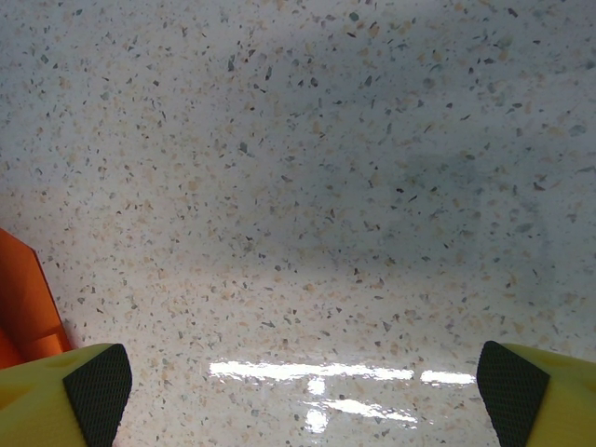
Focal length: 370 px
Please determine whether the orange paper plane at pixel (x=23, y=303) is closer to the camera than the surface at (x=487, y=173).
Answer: no
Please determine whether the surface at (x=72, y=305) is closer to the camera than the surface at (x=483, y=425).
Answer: no
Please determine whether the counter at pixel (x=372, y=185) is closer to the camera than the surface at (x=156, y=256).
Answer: yes
